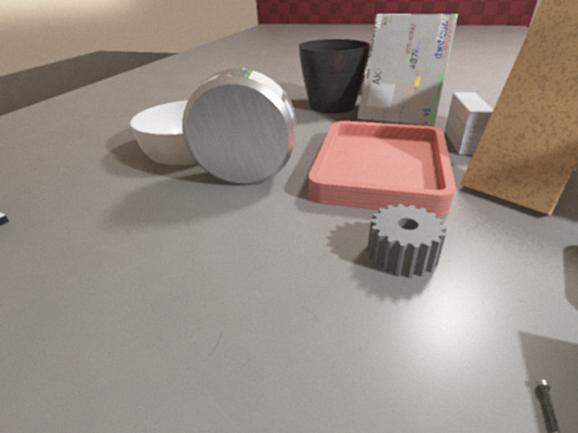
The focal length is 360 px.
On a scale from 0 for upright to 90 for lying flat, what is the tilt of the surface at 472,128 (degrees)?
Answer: 0 deg
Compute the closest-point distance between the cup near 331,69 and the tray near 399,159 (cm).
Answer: 7.0 cm
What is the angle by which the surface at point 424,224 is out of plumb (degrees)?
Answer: 90 deg
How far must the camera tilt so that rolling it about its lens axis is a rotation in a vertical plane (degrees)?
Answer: 34 deg
